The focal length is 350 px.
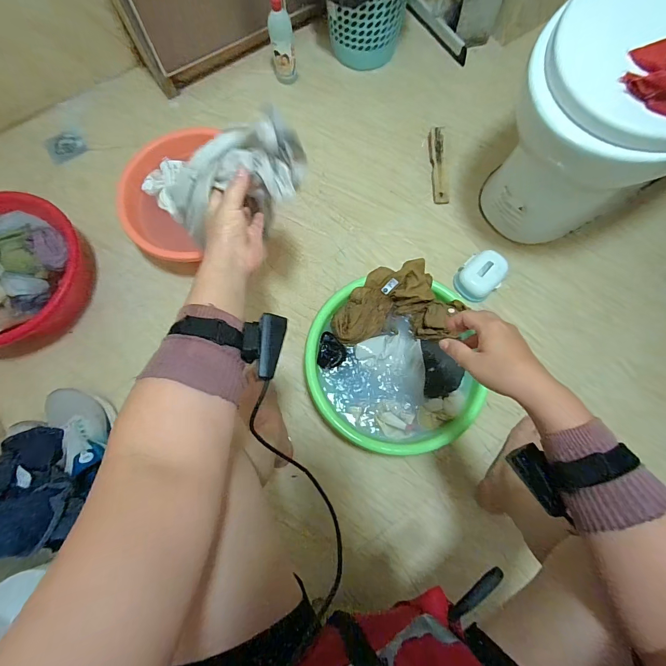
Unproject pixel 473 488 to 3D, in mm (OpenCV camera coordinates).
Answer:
(310, 342, 759)

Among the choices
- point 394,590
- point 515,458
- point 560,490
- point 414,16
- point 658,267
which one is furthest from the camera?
point 414,16

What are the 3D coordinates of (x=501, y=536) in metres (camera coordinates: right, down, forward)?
(0.348, 0.420, 0.714)

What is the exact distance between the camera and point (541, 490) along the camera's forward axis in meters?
0.364

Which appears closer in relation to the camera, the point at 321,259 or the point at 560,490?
the point at 560,490

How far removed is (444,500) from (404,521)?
97mm

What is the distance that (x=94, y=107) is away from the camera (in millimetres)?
1042

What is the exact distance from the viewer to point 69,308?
79.5 centimetres

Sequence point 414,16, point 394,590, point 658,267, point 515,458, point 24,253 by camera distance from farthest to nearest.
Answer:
1. point 414,16
2. point 658,267
3. point 24,253
4. point 394,590
5. point 515,458

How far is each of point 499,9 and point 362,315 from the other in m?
0.959

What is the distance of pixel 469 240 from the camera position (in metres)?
0.888

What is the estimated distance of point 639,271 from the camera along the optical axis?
90.1 centimetres

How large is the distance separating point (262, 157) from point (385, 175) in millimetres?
616

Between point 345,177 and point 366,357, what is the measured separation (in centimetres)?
55.5

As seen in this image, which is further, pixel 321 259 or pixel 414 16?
pixel 414 16

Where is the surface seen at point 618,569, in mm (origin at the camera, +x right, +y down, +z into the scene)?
(239, 198, 290)

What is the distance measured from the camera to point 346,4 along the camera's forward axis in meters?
0.859

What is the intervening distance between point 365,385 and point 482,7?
107.2 cm

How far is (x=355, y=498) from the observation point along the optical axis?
0.772 m

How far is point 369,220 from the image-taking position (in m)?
0.951

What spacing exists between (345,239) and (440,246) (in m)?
0.252

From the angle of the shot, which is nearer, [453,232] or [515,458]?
[515,458]

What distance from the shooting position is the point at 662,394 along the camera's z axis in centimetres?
82.5
